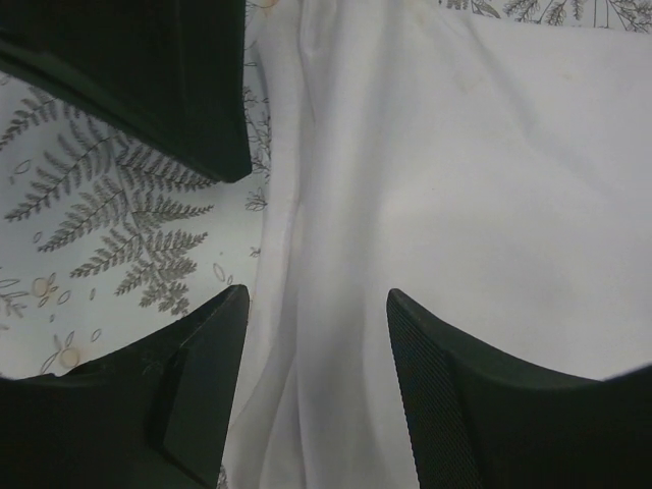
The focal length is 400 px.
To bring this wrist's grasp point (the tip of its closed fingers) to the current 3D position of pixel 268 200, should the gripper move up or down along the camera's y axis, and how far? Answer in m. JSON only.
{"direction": "up", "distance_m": 0.041}

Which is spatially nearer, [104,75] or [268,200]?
[104,75]

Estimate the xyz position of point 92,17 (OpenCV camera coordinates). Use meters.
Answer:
(-0.047, -0.048, 0.082)

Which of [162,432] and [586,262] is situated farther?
[586,262]

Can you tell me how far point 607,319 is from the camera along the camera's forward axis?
179 mm

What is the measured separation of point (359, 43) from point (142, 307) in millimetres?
164

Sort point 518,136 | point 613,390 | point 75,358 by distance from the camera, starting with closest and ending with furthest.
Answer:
point 613,390, point 75,358, point 518,136

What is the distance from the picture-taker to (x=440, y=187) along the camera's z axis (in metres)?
0.190

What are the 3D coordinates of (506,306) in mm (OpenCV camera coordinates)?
(84, 26, 177)

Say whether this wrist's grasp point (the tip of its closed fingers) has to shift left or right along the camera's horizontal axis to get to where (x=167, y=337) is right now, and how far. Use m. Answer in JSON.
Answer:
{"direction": "left", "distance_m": 0.034}

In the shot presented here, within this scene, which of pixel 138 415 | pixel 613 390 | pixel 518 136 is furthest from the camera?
pixel 518 136

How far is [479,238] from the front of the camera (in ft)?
0.594

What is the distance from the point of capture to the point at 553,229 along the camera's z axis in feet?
0.612

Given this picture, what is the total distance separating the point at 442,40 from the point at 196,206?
0.150 meters

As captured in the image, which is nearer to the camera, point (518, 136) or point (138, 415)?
point (138, 415)

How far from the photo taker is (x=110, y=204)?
18.0 cm

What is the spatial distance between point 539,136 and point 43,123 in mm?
235

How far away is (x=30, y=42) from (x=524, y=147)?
7.86 inches

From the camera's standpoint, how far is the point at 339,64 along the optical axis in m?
0.197

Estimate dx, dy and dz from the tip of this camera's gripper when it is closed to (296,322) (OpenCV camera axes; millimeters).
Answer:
(-8, 17, 39)

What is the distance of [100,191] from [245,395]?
11.4 cm

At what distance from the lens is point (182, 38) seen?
0.103m

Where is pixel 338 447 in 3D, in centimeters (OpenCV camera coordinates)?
(1.0, 9.4, 18.8)

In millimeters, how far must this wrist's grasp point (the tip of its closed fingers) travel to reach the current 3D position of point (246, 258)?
51

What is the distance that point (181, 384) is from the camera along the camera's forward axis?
0.267ft

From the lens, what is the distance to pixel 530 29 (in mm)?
208

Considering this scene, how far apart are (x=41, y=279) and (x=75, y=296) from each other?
17 millimetres
